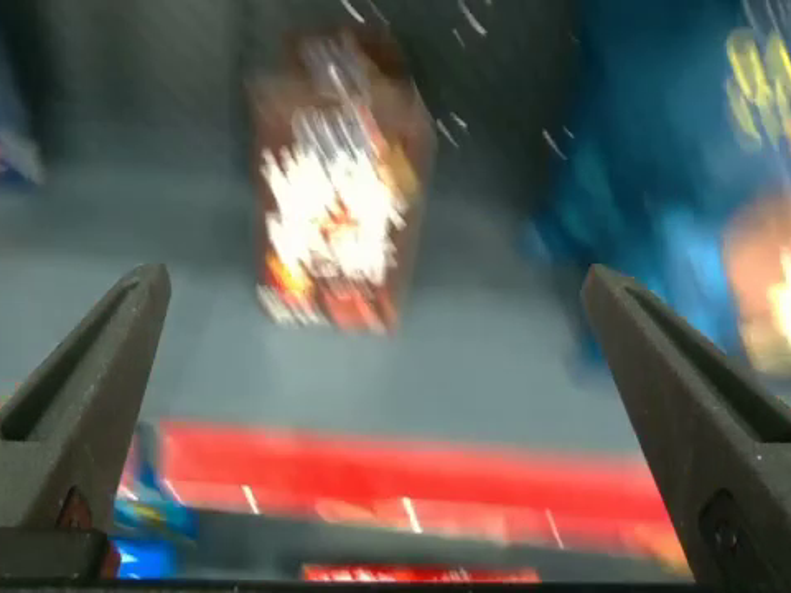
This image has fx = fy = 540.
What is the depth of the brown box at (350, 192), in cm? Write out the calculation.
Actual span: about 9.5 cm
Edge pixels: (257, 186), (420, 197)
Span in the image = sqrt((420 - 257)^2 + (197 - 186)^2) = 163 px
Distance = focal length * actual span / span in the image = 540 * 9.5 / 163 = 31.5 cm
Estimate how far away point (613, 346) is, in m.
0.112
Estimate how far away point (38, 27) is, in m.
0.449
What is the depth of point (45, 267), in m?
0.398
